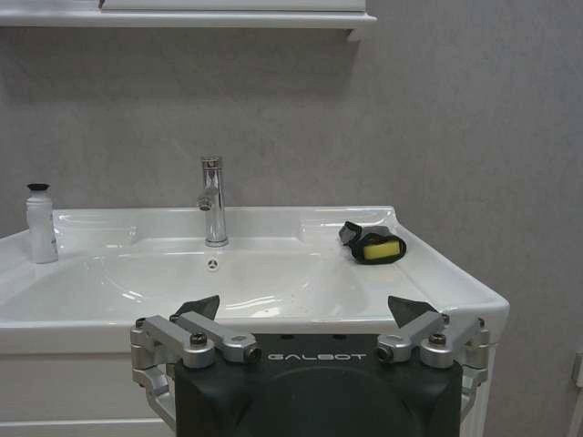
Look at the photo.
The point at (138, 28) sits 73.9 centimeters from the camera.
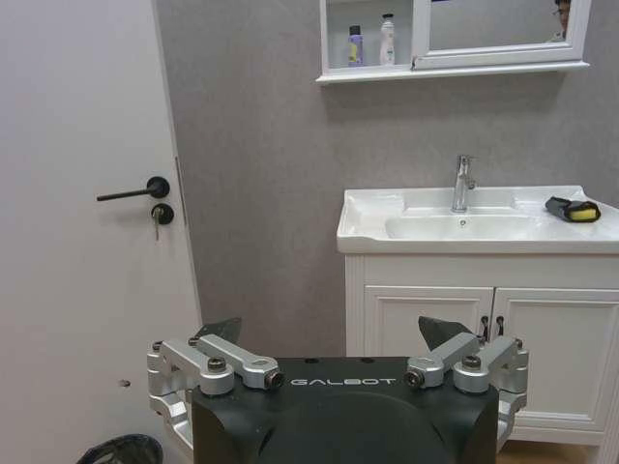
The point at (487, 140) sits 112.0 centimeters from the camera.
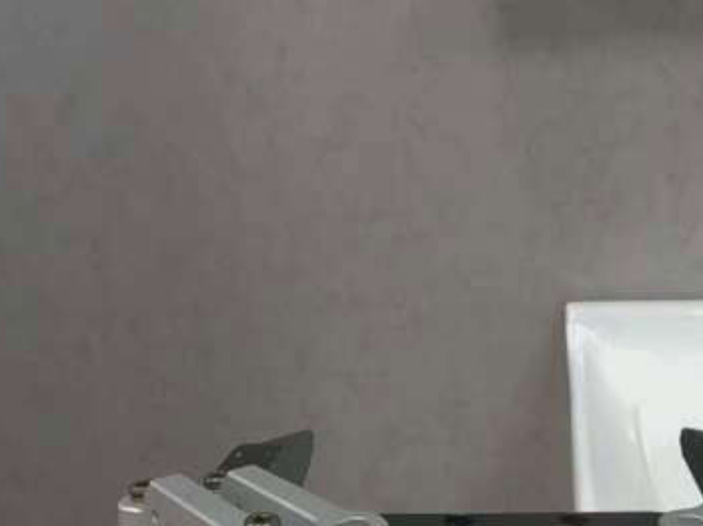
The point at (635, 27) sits 64.8 centimeters from the camera.
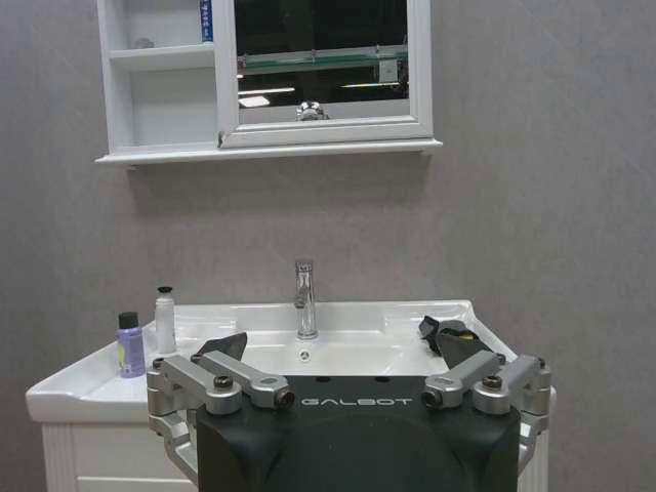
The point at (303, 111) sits 93.2 centimeters from the camera.
